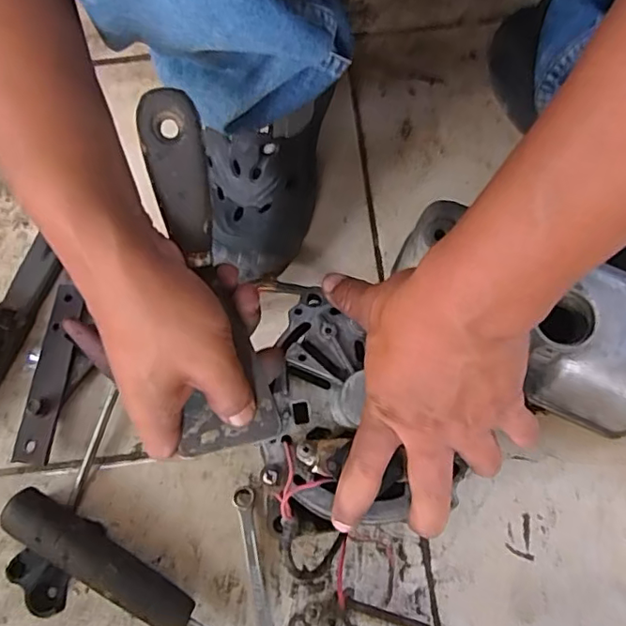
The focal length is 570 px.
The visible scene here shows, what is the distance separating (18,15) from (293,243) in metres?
0.30

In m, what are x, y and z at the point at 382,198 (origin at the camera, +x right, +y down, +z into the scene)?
(0.067, -0.111, 0.551)

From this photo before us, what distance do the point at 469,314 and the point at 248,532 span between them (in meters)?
0.30

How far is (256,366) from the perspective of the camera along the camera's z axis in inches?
12.92

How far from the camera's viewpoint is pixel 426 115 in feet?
1.89

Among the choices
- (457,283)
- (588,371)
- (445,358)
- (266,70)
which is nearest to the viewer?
(457,283)

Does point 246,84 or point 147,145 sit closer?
point 147,145

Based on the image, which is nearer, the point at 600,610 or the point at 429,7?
the point at 600,610

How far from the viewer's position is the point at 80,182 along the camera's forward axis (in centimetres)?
25.3

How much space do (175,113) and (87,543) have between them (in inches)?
13.03

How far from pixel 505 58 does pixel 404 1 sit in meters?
0.14

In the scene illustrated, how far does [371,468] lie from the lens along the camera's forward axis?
0.971ft

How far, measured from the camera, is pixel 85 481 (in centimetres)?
47.6

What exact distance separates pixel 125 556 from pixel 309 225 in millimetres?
323

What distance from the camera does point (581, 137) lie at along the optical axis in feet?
0.64

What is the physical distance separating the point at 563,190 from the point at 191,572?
40.3 centimetres

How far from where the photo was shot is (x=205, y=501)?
0.47m

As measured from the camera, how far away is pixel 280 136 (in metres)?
0.46

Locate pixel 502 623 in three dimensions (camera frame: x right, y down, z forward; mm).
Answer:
(150, 246, 442)

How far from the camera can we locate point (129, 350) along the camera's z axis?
270mm

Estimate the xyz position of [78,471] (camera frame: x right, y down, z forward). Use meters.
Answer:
(-0.200, 0.136, 0.481)

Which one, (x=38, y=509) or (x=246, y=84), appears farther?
(x=38, y=509)

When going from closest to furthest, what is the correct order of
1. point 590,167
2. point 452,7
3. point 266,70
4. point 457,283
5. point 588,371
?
point 590,167
point 457,283
point 266,70
point 588,371
point 452,7
